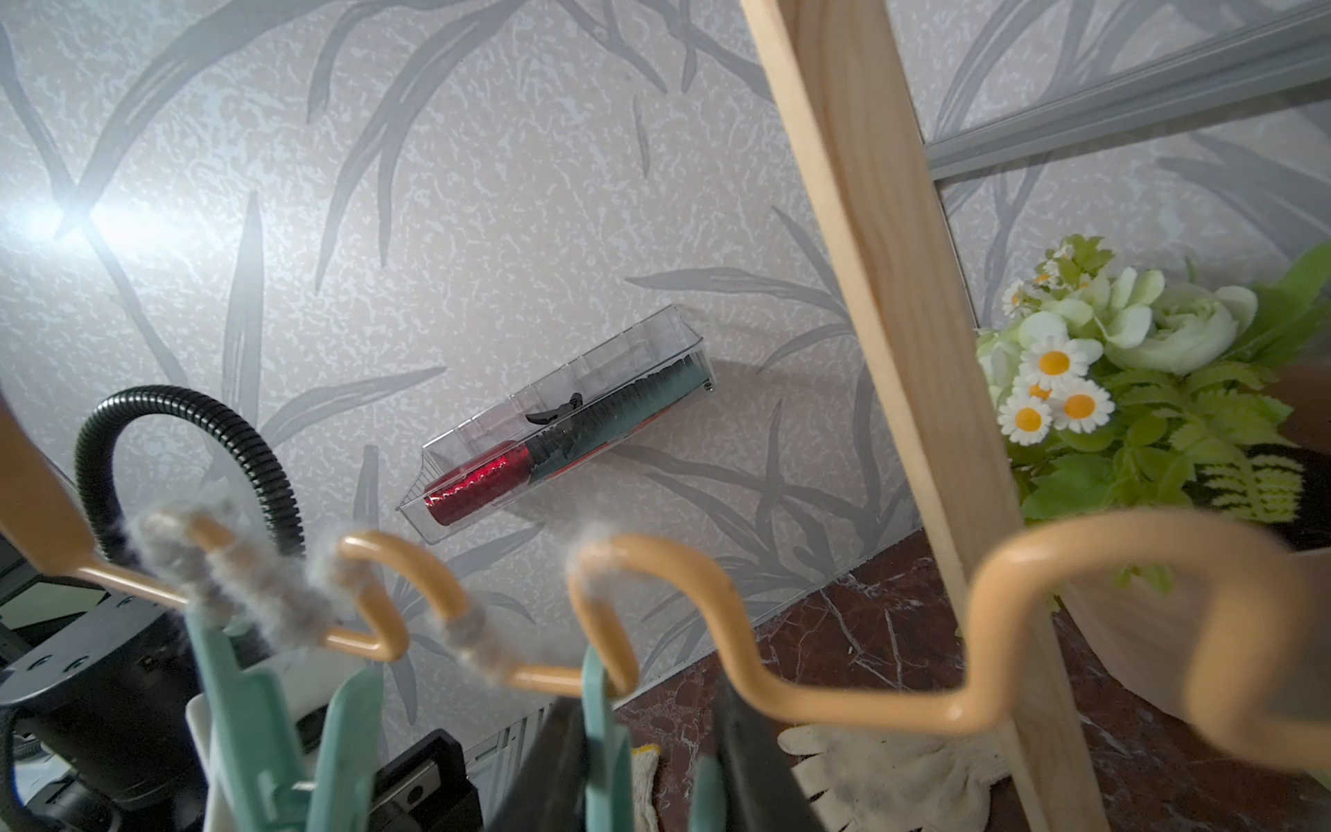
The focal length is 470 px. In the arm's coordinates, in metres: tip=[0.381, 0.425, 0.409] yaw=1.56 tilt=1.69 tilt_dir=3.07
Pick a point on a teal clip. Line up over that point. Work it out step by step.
Teal clip: pixel (600, 720)
Spot straight below the gripper: (653, 685)
Error right in the image ~ -0.005 m
Error up in the image ~ -0.013 m
Image right, in the arm's axes = (cos(yaw), sin(yaw)) = (cos(1.56), sin(1.56)) = (0.011, 1.000)
Image up, in the arm's axes = (-sin(yaw), cos(yaw)) = (-1.000, 0.011)
Move = error right * image right + error up * image up = -0.005 * (0.011, 1.000) + (-0.013) * (-1.000, 0.011) = (0.013, -0.005) m
Target = tip + move = (0.381, 0.425) + (0.013, -0.005) = (0.394, 0.420) m
Distance to move = sqrt(0.013**2 + (-0.005)**2) = 0.014 m
Lined up before moving (within 0.02 m)? 0.014 < 0.02, so yes
